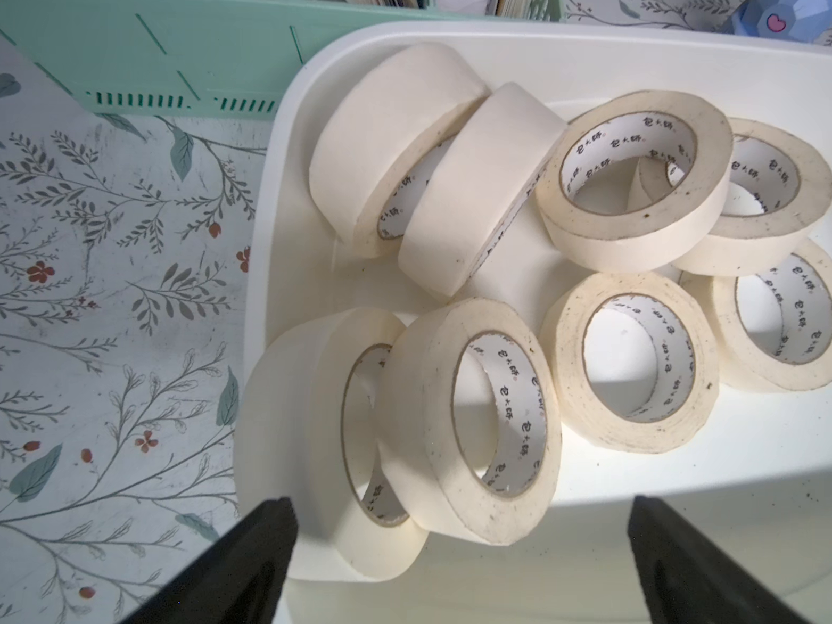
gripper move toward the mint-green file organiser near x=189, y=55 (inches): 6.4 to the left, 4.8 up and 7.8 forward
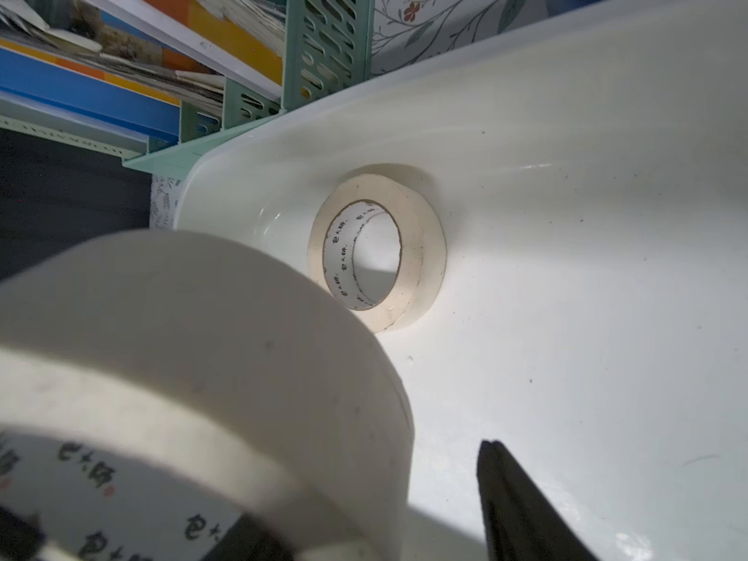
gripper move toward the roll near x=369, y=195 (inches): 1.2 to the left, 1.2 up and 7.6 forward
